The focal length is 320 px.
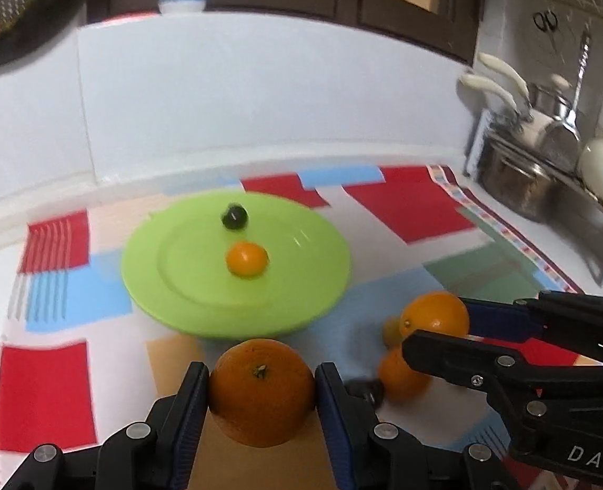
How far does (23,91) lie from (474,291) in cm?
56.0

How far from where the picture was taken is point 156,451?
6.2 centimetres

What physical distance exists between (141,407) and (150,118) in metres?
0.321

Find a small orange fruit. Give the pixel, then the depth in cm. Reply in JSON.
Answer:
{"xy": [247, 259], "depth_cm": 27.5}

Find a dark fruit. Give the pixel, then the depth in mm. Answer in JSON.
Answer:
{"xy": [233, 217], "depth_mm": 337}

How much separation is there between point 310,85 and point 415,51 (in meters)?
0.215

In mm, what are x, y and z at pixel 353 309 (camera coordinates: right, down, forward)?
(47, 56, 282)

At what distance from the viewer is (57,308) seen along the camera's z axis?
0.748 feet

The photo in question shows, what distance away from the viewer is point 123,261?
26.3 cm

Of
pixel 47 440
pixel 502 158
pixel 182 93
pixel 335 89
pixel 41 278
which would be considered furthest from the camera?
pixel 502 158

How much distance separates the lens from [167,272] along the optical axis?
278mm

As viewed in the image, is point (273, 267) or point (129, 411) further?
point (273, 267)

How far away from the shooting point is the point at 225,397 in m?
0.096

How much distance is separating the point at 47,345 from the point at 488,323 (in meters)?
0.308

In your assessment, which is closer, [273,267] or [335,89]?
[273,267]

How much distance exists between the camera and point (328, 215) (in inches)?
16.22

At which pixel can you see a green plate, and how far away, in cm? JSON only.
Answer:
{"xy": [160, 268], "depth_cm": 27.9}

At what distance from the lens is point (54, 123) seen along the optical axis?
0.276 m

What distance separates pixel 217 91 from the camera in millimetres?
363

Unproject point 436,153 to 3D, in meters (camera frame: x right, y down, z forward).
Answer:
(0.275, -0.189, 0.599)
